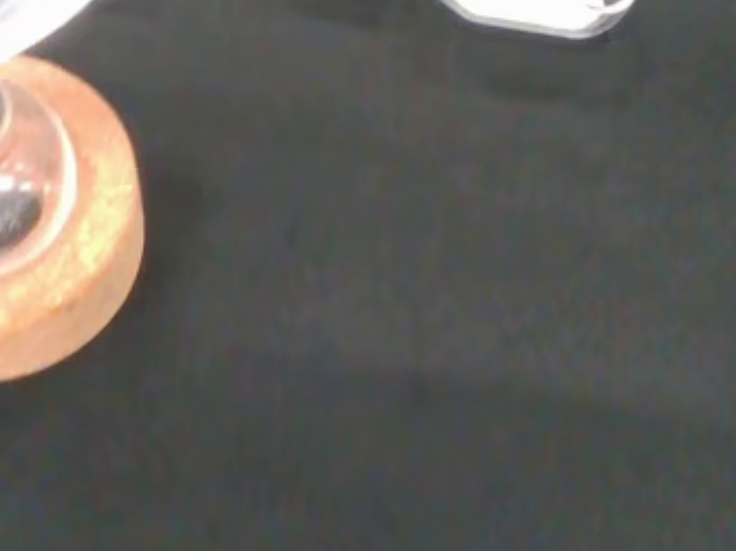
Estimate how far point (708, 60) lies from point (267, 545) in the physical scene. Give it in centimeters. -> 19.2 centimeters
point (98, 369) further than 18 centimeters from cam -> yes
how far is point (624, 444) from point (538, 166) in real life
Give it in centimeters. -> 8.1 centimeters
